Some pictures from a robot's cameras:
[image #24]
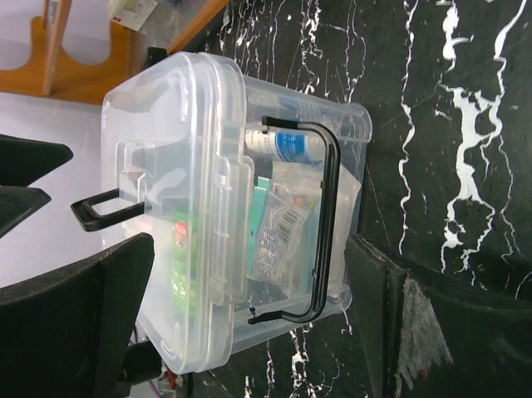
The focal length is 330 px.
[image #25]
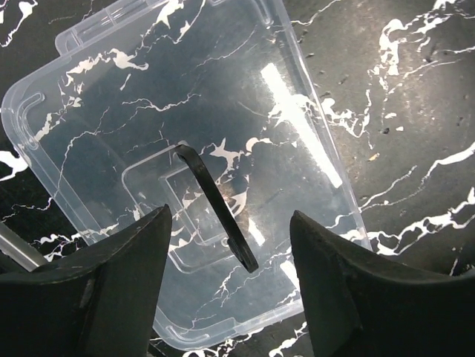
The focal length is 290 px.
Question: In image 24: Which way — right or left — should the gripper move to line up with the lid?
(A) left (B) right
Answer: A

